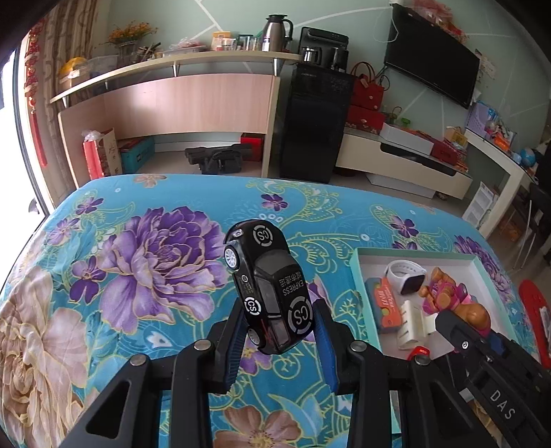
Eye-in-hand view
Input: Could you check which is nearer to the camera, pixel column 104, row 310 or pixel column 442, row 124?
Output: pixel column 104, row 310
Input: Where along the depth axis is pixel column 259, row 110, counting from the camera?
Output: 1.23 meters
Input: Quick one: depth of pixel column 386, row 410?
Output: 0.04 meters
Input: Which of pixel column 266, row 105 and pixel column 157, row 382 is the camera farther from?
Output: pixel column 266, row 105
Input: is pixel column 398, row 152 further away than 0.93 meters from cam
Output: yes
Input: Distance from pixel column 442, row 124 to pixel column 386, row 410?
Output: 2.20 meters
